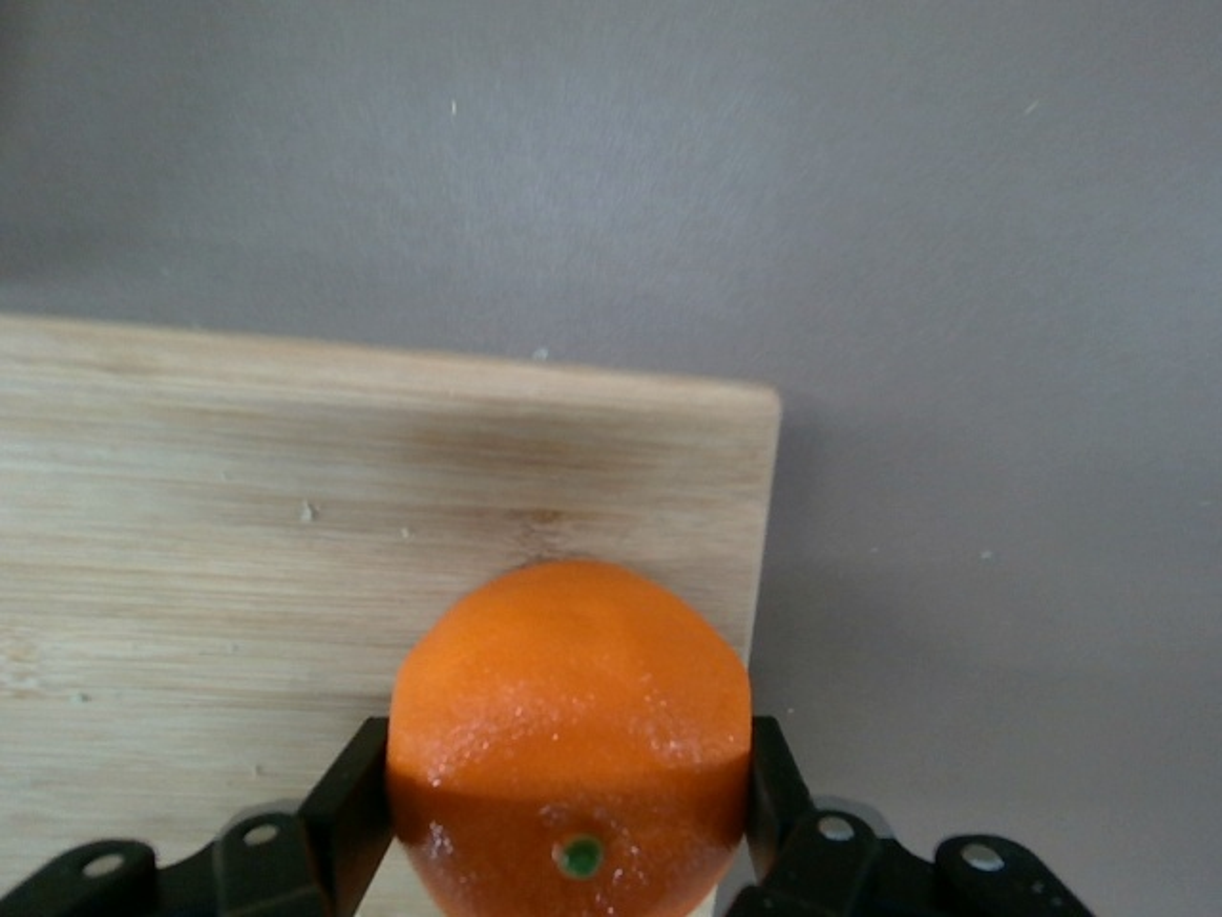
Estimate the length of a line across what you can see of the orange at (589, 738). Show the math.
Physical size ≈ 6.6 cm
Edge pixels: (390, 738), (749, 738)
Size in the image = 749 - 390 = 359 px
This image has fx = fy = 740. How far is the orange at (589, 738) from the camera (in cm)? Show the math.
Distance from the camera = focal length × physical size / size in the image = 740 × 6.6 / 359 = 13.6 cm
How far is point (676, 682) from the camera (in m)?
0.133
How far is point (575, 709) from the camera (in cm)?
12.7
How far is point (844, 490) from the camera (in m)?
0.199
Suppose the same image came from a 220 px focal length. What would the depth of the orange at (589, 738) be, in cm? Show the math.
Distance from the camera = focal length × physical size / size in the image = 220 × 6.6 / 359 = 4.0 cm
